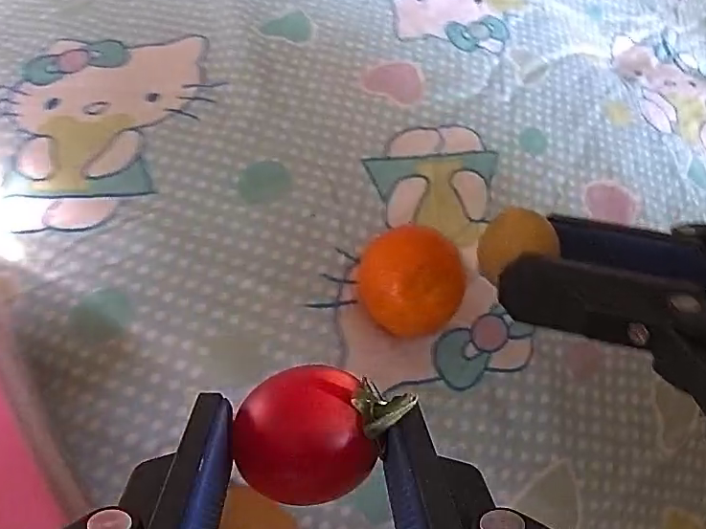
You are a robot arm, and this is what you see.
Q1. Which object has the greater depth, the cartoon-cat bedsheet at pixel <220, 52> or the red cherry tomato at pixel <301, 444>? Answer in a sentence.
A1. Between the red cherry tomato at pixel <301, 444> and the cartoon-cat bedsheet, the one that lies farther from the camera is the cartoon-cat bedsheet.

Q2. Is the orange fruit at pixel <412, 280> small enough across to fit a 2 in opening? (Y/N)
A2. Y.

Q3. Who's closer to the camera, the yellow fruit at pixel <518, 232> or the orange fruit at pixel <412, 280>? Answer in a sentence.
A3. Comparing the yellow fruit at pixel <518, 232> with the orange fruit at pixel <412, 280>, the nearer to the camera is the yellow fruit.

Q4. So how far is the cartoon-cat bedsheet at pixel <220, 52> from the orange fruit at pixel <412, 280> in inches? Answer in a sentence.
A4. The 3D distance between the cartoon-cat bedsheet at pixel <220, 52> and the orange fruit at pixel <412, 280> comes to 6 in.

